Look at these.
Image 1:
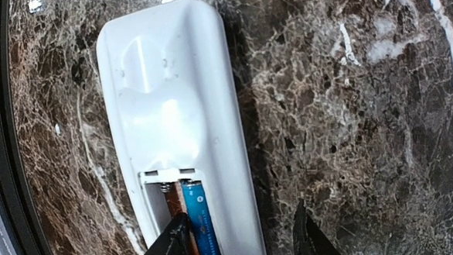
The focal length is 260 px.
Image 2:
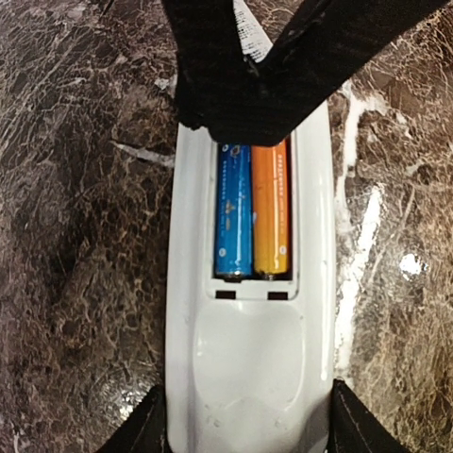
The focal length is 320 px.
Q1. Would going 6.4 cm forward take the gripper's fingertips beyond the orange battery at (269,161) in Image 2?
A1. yes

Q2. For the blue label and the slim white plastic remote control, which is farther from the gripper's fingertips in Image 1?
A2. the slim white plastic remote control

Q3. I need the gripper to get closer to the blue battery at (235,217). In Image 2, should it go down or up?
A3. up

